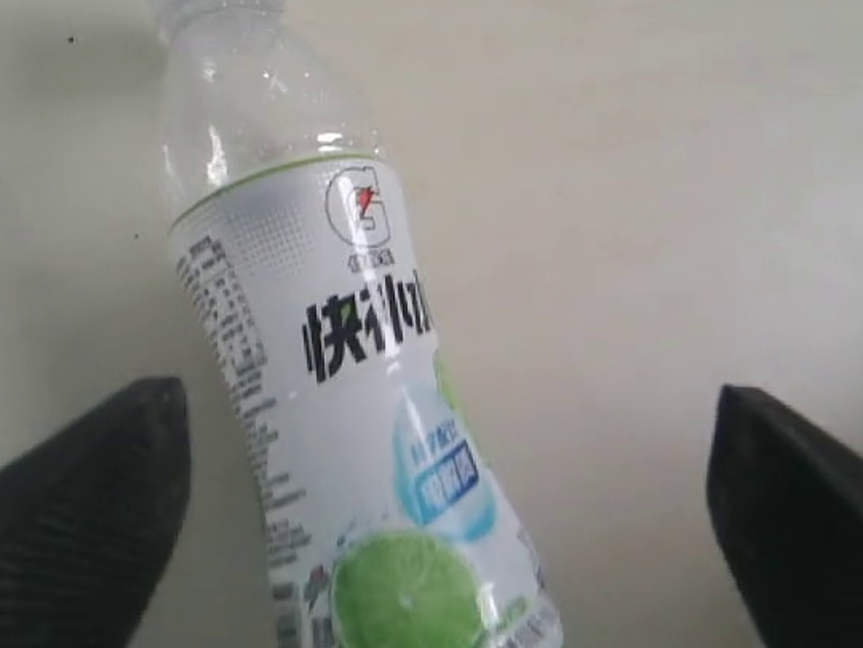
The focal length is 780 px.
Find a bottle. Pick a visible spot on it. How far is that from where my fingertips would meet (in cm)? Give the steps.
Where the fingertips would meet: at (463, 438), depth ≈ 12.0 cm
Bottle: at (400, 548), depth ≈ 18.0 cm
Ahead = object depth - fingertip depth = 18.0 - 12.0 = 6.0 cm
Right of the fingertips ≈ -1.3 cm
Down from the fingertips ≈ 4.1 cm
Total distance = sqrt(ahead^2 + right^2 + down^2) = sqrt(6.0^2 + (-1.3)^2 + 4.1^2) = 7.4 cm
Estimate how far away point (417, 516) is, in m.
0.184
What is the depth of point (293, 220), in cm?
19.7
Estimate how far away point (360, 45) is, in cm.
30.4
